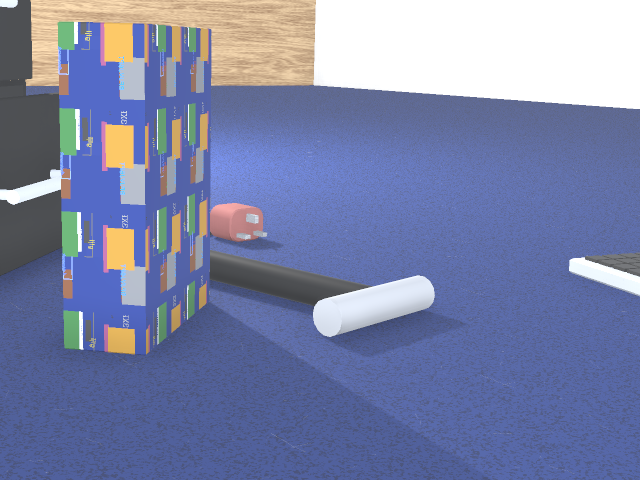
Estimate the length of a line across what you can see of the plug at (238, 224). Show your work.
Actual span ≈ 3.8 cm
Edge pixels: (238, 204), (238, 241)
Span in pixels = 241 - 204 = 37 px
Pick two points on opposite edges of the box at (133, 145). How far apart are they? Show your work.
Actual span ≈ 20.8 cm
Edge pixels: (132, 353), (135, 23)
Span in pixels = √((135 - 132)² + (353 - 23)²) = 330 px
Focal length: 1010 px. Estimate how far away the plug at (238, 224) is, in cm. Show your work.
Distance from the camera = focal length · actual span / span in pixels = 1010 · 3.8 / 37 = 103.7 cm
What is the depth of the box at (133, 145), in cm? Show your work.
Distance from the camera = focal length · actual span / span in pixels = 1010 · 20.8 / 330 = 63.7 cm
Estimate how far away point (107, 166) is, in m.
0.630
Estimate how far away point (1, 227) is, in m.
0.820
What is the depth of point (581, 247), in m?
1.054
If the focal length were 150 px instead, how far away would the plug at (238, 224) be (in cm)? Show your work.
Distance from the camera = focal length · actual span / span in pixels = 150 · 3.8 / 37 = 15.4 cm
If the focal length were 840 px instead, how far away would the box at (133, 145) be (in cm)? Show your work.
Distance from the camera = focal length · actual span / span in pixels = 840 · 20.8 / 330 = 52.9 cm
